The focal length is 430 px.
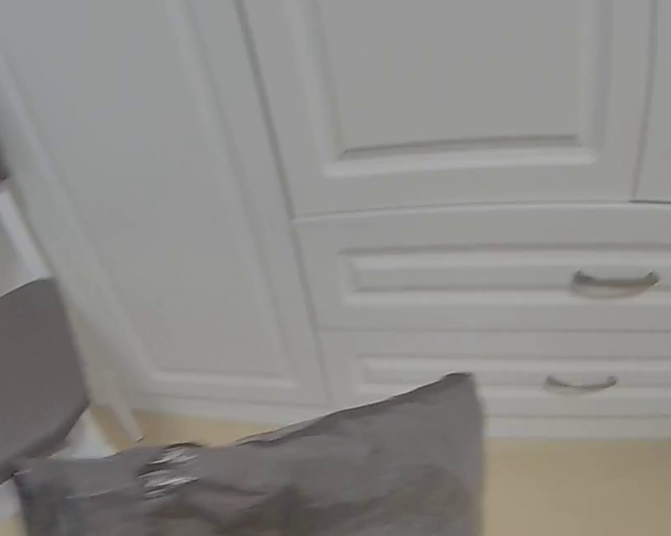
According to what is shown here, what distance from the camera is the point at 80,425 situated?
1.109 feet

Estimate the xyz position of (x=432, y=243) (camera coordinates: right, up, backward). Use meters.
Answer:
(0.117, 0.030, -0.523)

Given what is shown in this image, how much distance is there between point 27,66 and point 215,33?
270mm

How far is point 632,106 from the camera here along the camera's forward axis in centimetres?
40.0

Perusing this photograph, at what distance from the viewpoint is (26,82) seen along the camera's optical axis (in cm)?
46.5

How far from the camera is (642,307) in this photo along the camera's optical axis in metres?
0.516

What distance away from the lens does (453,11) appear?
1.265ft

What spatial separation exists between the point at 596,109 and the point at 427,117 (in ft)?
0.573

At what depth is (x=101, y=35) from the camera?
1.408 ft

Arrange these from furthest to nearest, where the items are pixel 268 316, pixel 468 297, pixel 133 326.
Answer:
pixel 133 326 → pixel 268 316 → pixel 468 297

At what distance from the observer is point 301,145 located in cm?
48.2

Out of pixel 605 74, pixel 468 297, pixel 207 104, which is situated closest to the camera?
pixel 605 74

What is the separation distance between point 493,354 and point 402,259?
20.4 cm

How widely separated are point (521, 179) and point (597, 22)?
0.581 feet

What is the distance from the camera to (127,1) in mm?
406

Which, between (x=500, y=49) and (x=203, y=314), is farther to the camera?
(x=203, y=314)

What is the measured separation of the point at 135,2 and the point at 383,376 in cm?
60.5

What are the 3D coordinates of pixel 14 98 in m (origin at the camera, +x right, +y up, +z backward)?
(-0.426, 0.252, -0.479)

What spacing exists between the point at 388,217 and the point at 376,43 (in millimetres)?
192

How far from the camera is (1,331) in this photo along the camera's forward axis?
1.464ft

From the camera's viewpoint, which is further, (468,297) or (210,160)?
(468,297)

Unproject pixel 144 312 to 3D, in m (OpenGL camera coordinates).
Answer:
(-0.320, -0.069, -0.675)

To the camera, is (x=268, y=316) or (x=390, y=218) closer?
(x=390, y=218)
